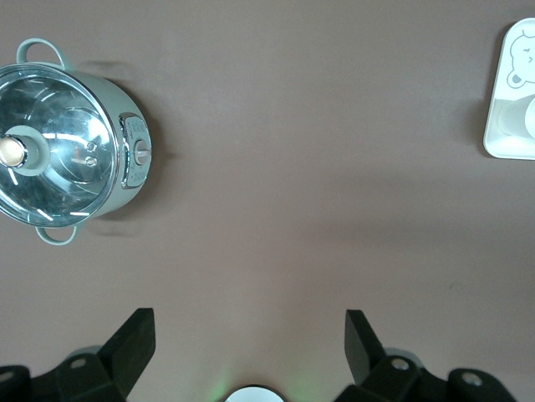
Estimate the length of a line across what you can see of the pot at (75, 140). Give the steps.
Real span ≈ 26.0 cm
Opposite edges: (9, 215), (104, 79)
Span in the image = √((104 − 9)² + (215 − 79)²) = 166 px
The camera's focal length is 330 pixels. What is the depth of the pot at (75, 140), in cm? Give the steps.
Distance from the camera = focal length × real span / span in the image = 330 × 26.0 / 166 = 51.7 cm
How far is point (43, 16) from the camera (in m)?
0.564
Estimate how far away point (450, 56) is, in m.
0.539
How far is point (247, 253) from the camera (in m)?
0.636
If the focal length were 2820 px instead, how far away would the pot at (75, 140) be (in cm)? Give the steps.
Distance from the camera = focal length × real span / span in the image = 2820 × 26.0 / 166 = 441.7 cm
